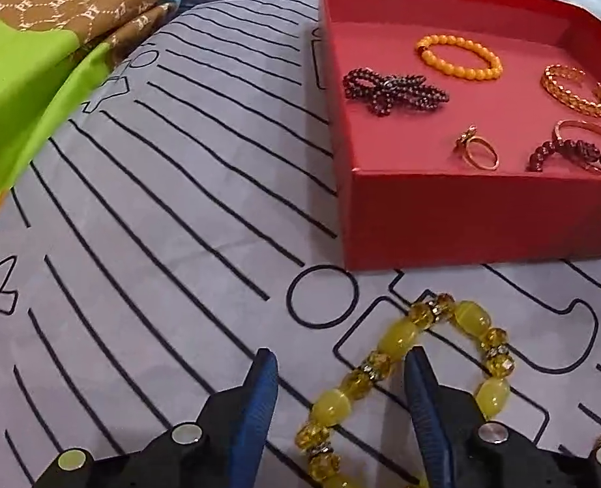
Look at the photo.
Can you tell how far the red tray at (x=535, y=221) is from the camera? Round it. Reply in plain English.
Estimated at 0.12 meters.
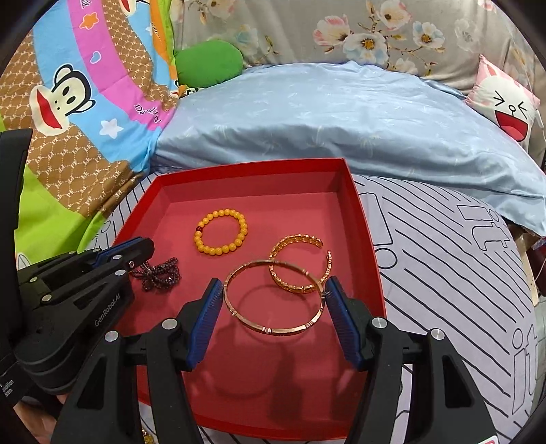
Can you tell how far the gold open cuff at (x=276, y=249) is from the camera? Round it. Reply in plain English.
Estimated at 0.20 meters.
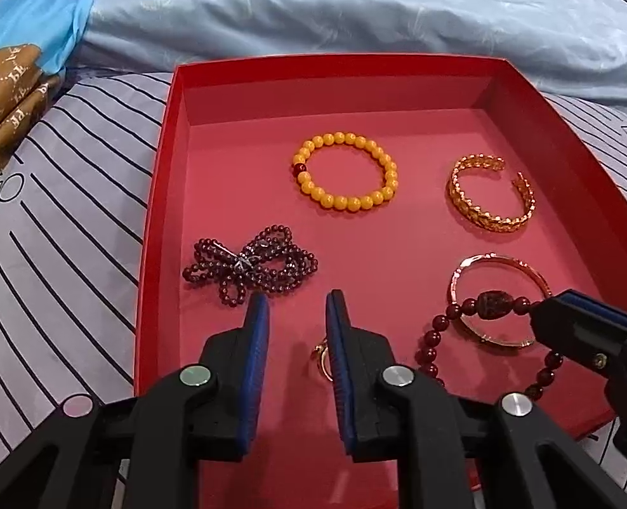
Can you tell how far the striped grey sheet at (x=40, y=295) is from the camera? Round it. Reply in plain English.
Estimated at 0.17 meters.
